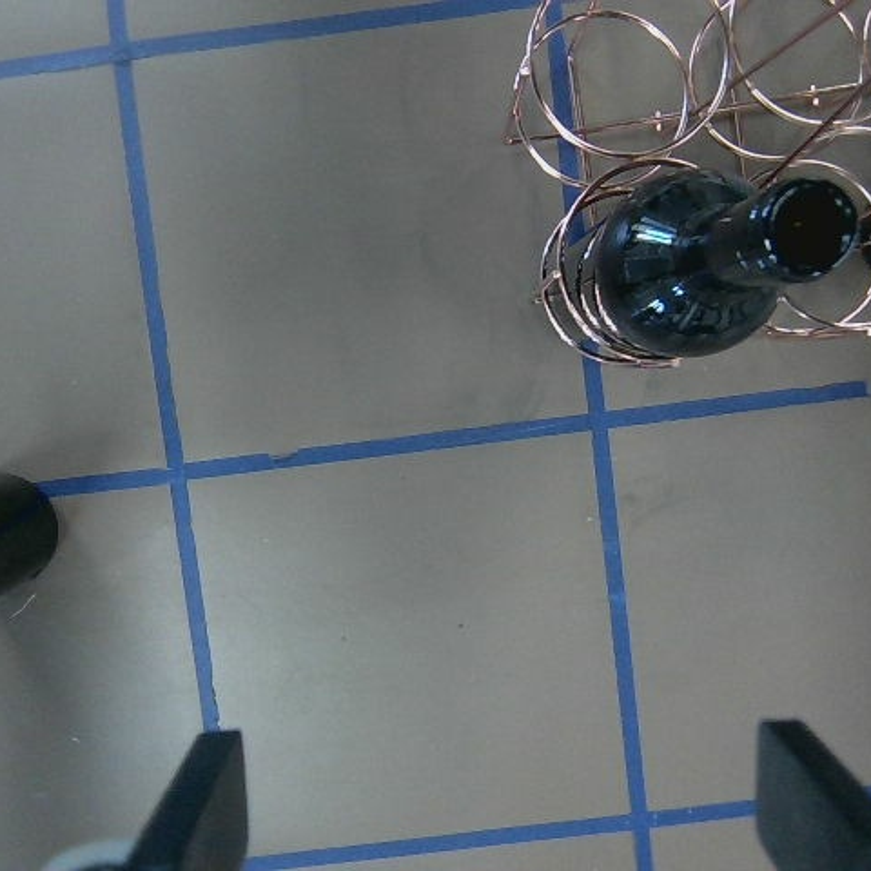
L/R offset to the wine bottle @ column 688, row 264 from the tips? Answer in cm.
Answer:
Seen from the wrist camera, the wine bottle @ column 688, row 264 is offset from the fingertips by 7.5 cm right.
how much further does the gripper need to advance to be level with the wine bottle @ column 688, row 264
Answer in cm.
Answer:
The remaining forward travel before the fingers are even with the wine bottle @ column 688, row 264 is 13.7 cm.
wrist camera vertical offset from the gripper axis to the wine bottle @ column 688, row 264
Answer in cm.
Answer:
The TCP, moving up or down in the tool frame to center on the wine bottle @ column 688, row 264, needs to go 10.5 cm up.
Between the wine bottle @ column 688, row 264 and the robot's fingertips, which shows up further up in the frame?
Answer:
The wine bottle @ column 688, row 264 is further up in the frame.
